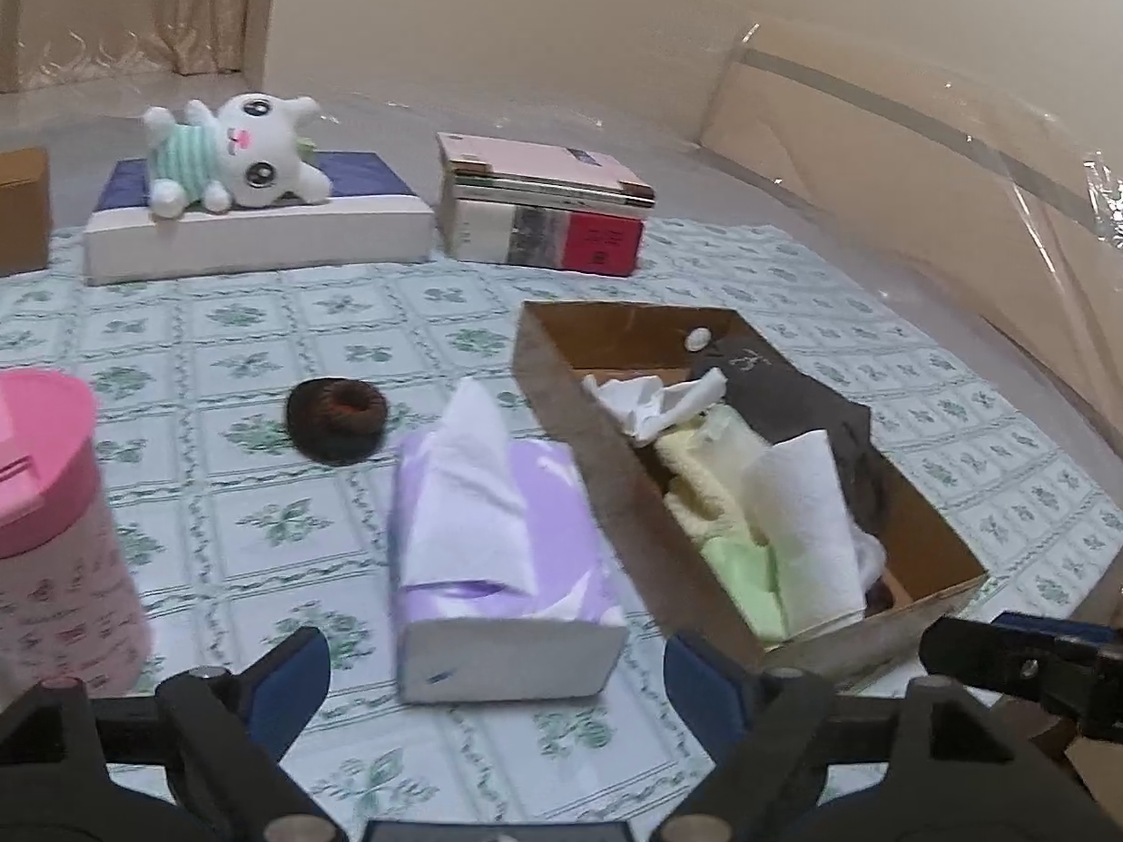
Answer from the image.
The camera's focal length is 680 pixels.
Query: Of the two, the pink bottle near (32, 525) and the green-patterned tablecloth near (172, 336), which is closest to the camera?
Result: It looks like the pink bottle is nearer.
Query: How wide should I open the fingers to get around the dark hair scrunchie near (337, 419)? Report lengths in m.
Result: 0.070 m or so.
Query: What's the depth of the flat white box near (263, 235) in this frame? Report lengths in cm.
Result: 60.1 cm.
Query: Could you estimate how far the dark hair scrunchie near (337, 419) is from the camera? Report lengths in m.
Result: 0.428 m from the camera.
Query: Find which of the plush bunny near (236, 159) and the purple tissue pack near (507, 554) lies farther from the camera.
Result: The farther one is the plush bunny.
